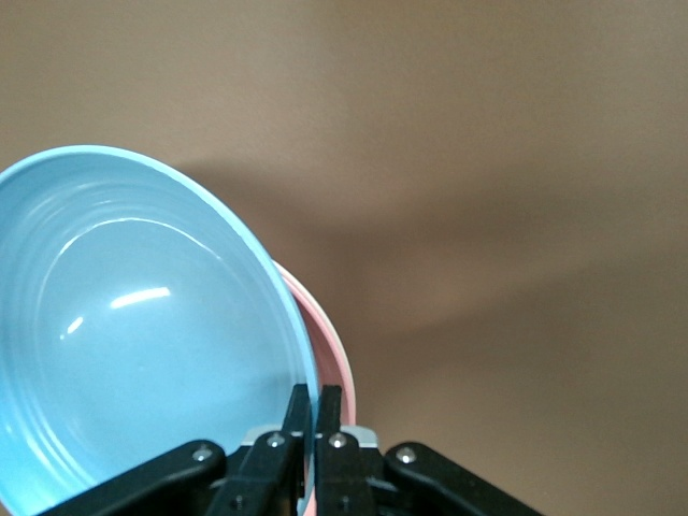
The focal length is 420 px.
camera to point (32, 22) distance pls
I need it in cm.
About 21.5 cm from the camera.
Compared with point (268, 461), is point (43, 301) farther from the camera?
Yes.
Which of point (234, 487) and point (612, 372) is at the front, depth-wise?
Looks like point (234, 487).
